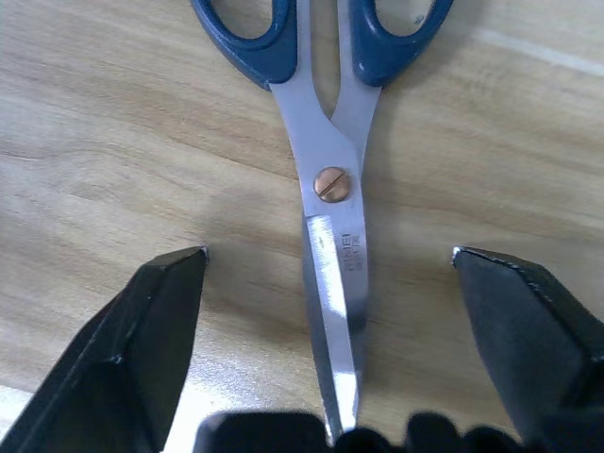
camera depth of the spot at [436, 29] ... 10.1 centimeters
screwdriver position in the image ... no screwdriver visible
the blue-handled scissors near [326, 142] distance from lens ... 10.1 centimeters
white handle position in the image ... not visible
